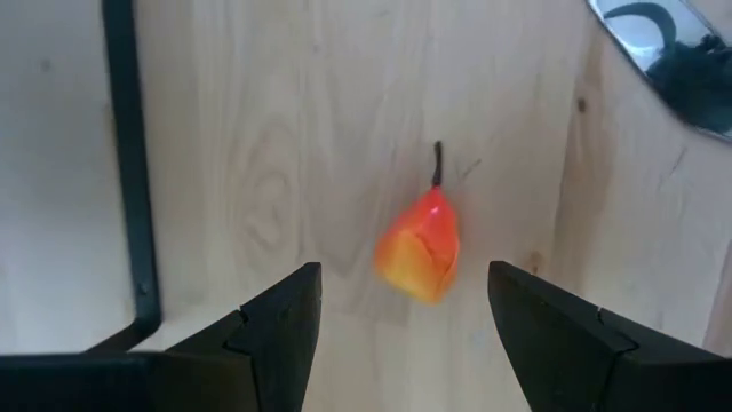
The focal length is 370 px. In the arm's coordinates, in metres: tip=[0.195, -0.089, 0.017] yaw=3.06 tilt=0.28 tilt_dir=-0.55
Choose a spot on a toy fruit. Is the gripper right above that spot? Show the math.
Toy fruit: pixel (420, 243)
Spot straight below the gripper: (403, 274)
Offset right in the image ≈ 0.005 m
Offset up in the image ≈ 0.009 m
Image right, in the arm's axes = (cos(yaw), sin(yaw)) = (cos(3.06), sin(3.06)) = (-0.997, 0.082)
Image up, in the arm's axes = (-sin(yaw), cos(yaw)) = (-0.082, -0.997)
Move = offset right × image right + offset up × image up = 0.005 × (-0.997, 0.082) + 0.009 × (-0.082, -0.997) = (-0.006, -0.009) m
Goal = tip + move = (0.195, -0.089) + (-0.006, -0.009) = (0.189, -0.098) m
Length of the move = √((-0.006)² + (-0.009)²) = 0.011 m
Lined up (within 0.02 m)? 0.011 < 0.02, so yes
